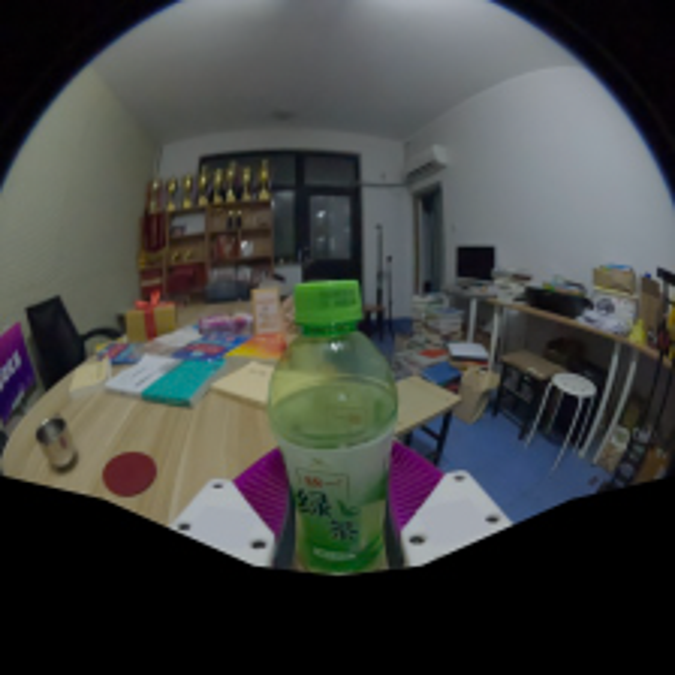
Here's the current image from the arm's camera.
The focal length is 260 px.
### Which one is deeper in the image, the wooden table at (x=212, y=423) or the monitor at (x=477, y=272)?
the monitor

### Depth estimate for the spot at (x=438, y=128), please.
about 2.33 metres

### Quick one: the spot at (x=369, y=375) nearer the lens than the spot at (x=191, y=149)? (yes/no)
yes

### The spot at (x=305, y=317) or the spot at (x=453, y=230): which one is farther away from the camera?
the spot at (x=453, y=230)

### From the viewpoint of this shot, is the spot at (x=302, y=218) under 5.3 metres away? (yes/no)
yes

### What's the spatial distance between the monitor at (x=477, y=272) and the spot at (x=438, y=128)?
about 2.02 metres

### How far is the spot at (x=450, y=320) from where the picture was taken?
about 1.96 metres

